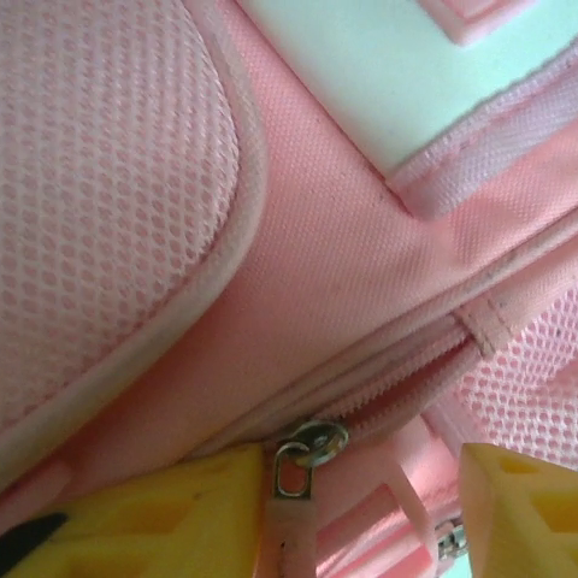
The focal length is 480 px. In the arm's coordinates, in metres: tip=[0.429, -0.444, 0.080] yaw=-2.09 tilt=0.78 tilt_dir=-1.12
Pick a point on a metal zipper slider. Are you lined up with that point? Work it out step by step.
Metal zipper slider: at (310, 440)
Where the gripper would land, going straight down: (362, 465)
Offset right in the picture ≈ -0.013 m
Offset up in the picture ≈ 0.006 m
Picture right, in the arm's axes = (cos(yaw), sin(yaw)) = (cos(-2.09), sin(-2.09)) = (-0.496, -0.868)
Picture up, in the arm's axes = (-sin(yaw), cos(yaw)) = (0.868, -0.496)
Move = offset right × picture right + offset up × picture up = -0.013 × (-0.496, -0.868) + 0.006 × (0.868, -0.496) = (0.012, 0.008) m
Target = tip + move = (0.429, -0.444) + (0.012, 0.008) = (0.441, -0.436) m
Distance to move = √(0.012² + 0.008²) = 0.014 m
Lined up (within 0.02 m)? 0.014 < 0.02, so yes
